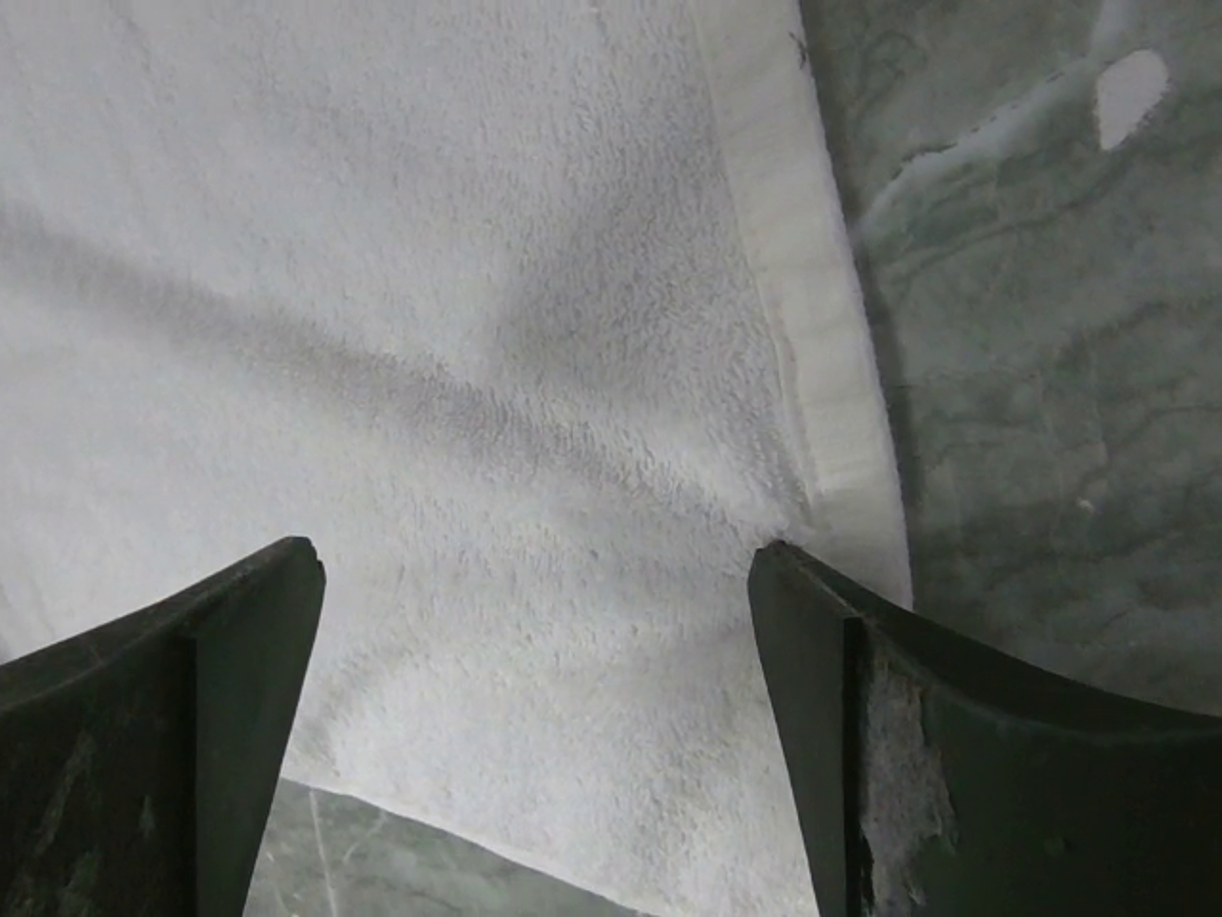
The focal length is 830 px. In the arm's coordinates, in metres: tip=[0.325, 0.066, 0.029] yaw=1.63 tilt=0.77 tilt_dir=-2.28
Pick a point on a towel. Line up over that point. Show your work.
Towel: at (365, 276)
Spot straight below the gripper: (610, 512)
Offset right in the picture ≈ -0.068 m
Offset up in the picture ≈ 0.041 m
Picture right, in the arm's axes = (cos(yaw), sin(yaw)) = (cos(1.63), sin(1.63)) = (-0.059, 0.998)
Picture up, in the arm's axes = (-sin(yaw), cos(yaw)) = (-0.998, -0.059)
Move = offset right * picture right + offset up * picture up = -0.068 * (-0.059, 0.998) + 0.041 * (-0.998, -0.059) = (-0.037, -0.070) m
New position = tip + move = (0.325, 0.066) + (-0.037, -0.070) = (0.288, -0.004) m
Distance to move = sqrt((-0.037)^2 + (-0.070)^2) = 0.079 m
Lined up to begin with (within 0.02 m)? 0.079 >= 0.02, so no
